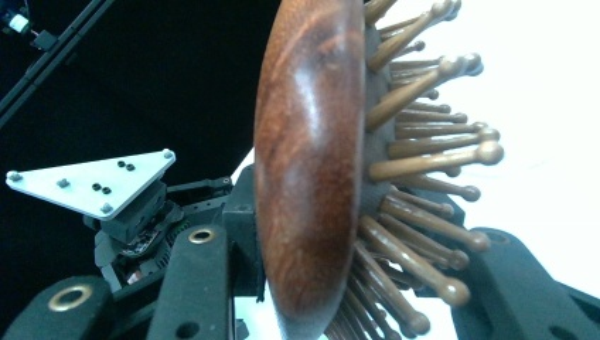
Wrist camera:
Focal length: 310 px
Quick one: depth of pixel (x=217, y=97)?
121.5cm
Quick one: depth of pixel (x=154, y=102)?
110.5cm
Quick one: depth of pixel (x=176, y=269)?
6.3cm
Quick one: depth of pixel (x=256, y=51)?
124.1cm
